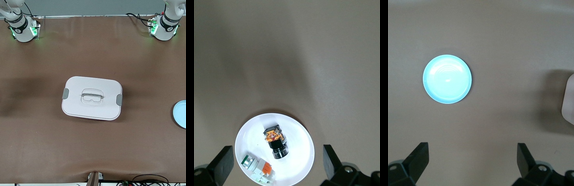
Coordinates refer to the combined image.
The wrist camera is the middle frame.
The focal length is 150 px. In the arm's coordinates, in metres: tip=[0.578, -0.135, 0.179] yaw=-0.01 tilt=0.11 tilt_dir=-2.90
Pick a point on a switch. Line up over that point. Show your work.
Switch: at (258, 170)
Where the gripper would land: (291, 107)
Error right in the image ≈ -0.073 m
Error up in the image ≈ -0.140 m
Image right, in the arm's axes = (cos(yaw), sin(yaw)) = (cos(-0.01), sin(-0.01)) = (1.000, -0.010)
Image up, in the arm's axes = (-sin(yaw), cos(yaw)) = (0.010, 1.000)
Move = error right * image right + error up * image up = -0.073 * (1.000, -0.010) + (-0.140) * (0.010, 1.000) = (-0.074, -0.139) m
Goal = tip + move = (0.578, -0.135) + (-0.074, -0.139) = (0.504, -0.274) m
Distance to move = sqrt((-0.074)^2 + (-0.139)^2) = 0.157 m
Lined up already (within 0.02 m)? 0.157 >= 0.02, so no
